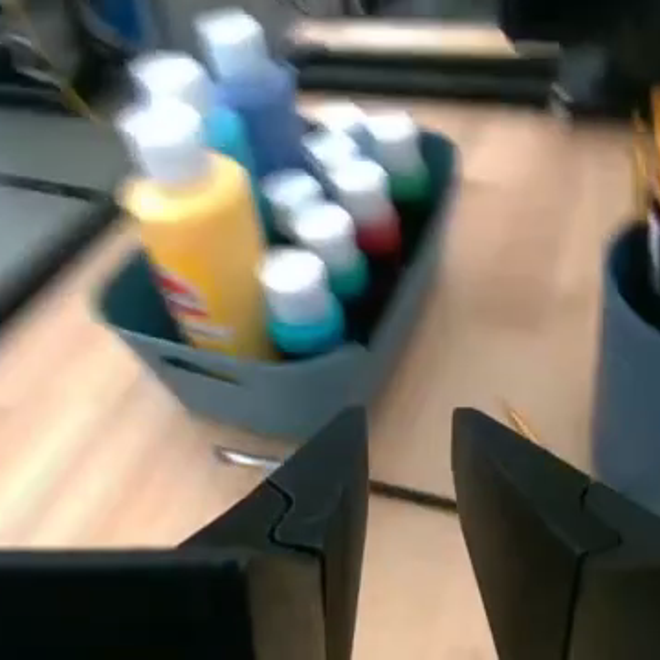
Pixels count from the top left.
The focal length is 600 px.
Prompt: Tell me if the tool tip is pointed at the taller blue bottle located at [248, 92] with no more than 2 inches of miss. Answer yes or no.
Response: no

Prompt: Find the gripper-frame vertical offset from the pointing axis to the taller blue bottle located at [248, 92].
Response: 68 millimetres up

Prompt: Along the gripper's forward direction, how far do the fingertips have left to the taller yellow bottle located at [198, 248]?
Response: 135 millimetres

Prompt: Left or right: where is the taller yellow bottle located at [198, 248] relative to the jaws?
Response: left

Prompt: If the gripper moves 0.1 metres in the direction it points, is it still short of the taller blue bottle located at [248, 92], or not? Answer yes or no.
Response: yes

